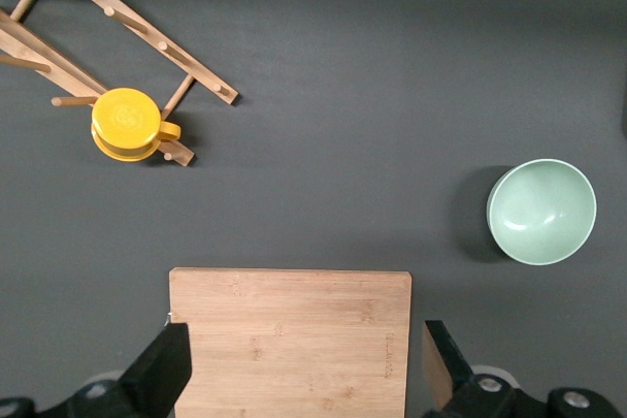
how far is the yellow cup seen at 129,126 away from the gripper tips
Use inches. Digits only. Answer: 14.3
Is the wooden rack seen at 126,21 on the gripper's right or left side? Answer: left
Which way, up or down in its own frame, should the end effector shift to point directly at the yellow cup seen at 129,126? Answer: up
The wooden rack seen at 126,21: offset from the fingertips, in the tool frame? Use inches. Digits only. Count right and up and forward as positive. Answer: (-8.3, 8.9, 11.0)
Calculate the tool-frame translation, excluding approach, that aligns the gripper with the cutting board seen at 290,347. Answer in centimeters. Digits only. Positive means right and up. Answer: (-5.1, -18.3)
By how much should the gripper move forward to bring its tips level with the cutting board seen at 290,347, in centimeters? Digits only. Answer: 38.0
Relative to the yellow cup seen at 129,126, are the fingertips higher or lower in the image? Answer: Lower
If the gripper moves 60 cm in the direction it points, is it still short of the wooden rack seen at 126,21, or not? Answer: No
